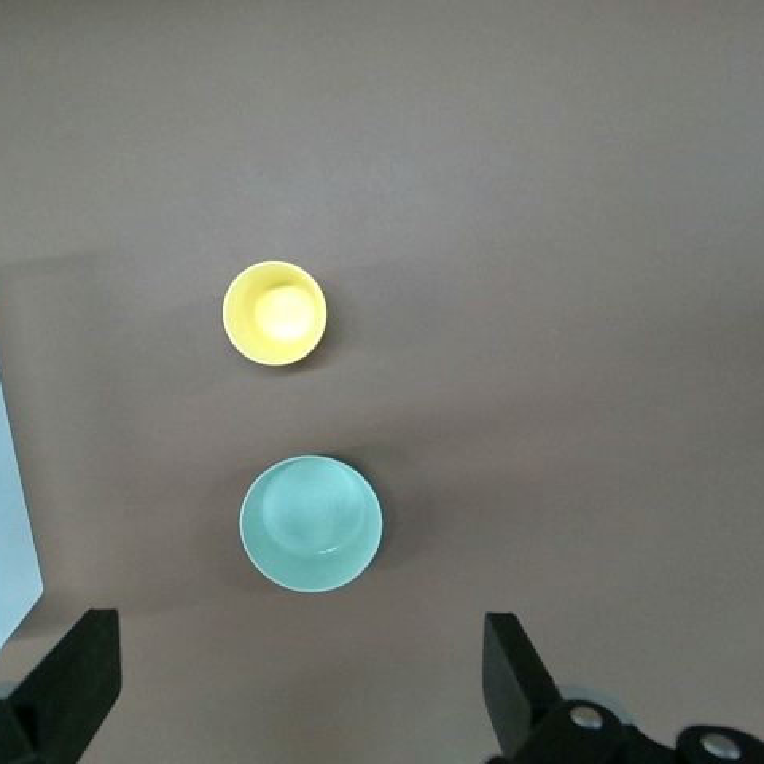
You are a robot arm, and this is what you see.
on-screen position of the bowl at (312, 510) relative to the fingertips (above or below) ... Above.
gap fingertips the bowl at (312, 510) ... 40 centimetres.
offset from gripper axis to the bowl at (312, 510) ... Left by 2 centimetres, down by 8 centimetres.
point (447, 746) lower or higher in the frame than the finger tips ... Lower.
